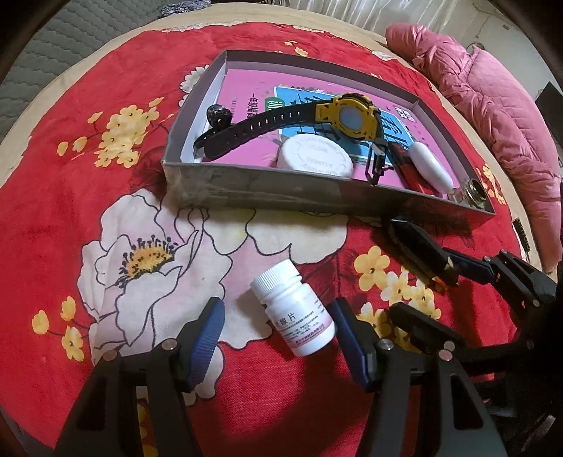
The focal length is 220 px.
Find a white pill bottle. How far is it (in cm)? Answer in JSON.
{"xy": [296, 313], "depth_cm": 9.3}
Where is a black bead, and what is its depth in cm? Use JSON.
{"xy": [220, 114], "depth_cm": 12.7}
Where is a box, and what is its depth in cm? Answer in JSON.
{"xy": [282, 192], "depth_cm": 11.7}
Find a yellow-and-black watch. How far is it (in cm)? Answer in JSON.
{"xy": [338, 116], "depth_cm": 15.7}
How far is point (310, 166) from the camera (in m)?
0.124
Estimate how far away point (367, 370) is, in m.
0.066
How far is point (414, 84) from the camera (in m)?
0.336
